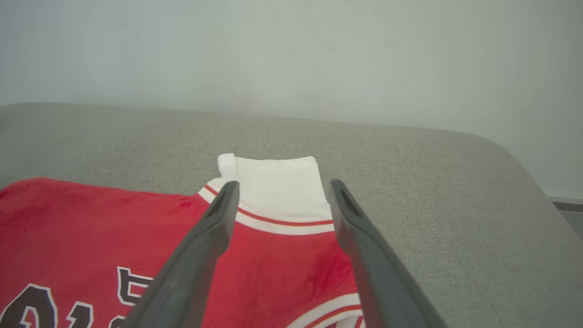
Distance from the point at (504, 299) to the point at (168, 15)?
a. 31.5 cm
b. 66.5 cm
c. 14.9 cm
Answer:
b.
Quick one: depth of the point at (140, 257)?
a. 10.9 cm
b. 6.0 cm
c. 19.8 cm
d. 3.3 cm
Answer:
c.
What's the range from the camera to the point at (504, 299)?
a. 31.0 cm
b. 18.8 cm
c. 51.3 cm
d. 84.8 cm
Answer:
b.
